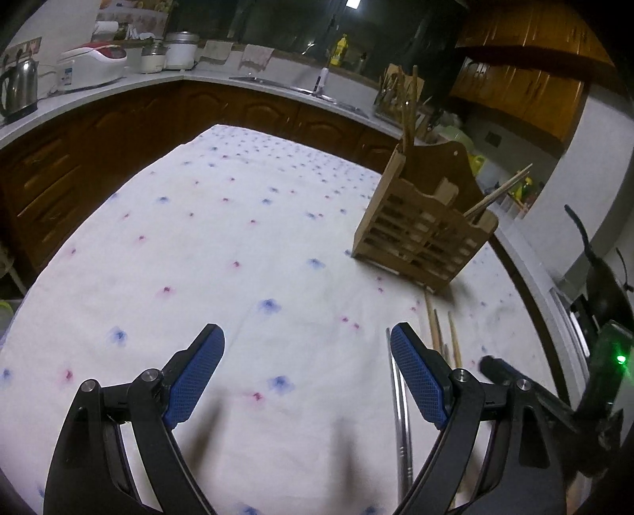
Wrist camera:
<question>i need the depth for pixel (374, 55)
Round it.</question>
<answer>126 cm</answer>
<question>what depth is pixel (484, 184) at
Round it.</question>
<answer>95 cm</answer>
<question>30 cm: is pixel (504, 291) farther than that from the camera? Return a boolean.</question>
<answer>true</answer>
